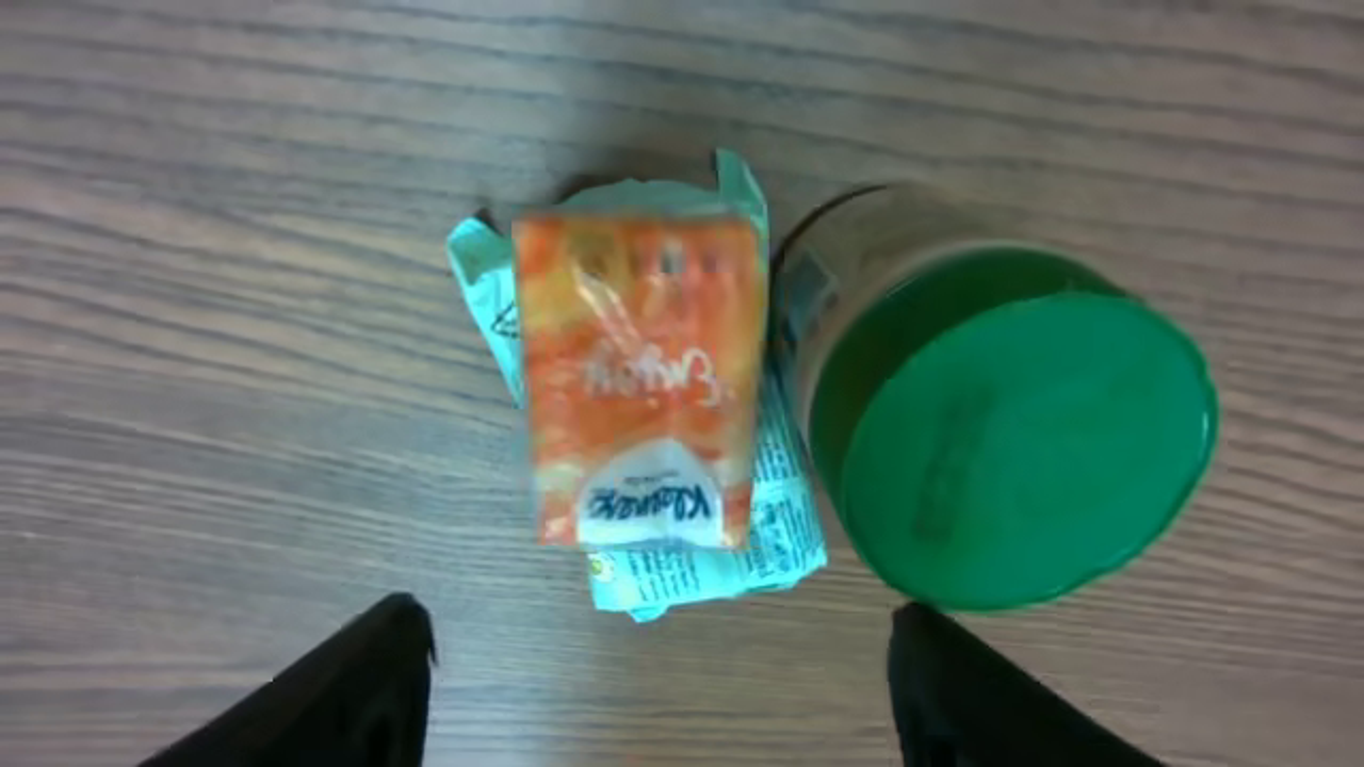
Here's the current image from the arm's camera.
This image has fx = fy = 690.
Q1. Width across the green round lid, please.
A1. 0.063 m.

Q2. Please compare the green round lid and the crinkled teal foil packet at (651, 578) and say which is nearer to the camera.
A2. The green round lid.

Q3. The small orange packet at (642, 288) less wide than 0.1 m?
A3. Yes.

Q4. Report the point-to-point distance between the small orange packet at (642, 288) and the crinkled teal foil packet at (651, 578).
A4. 0.092 m.

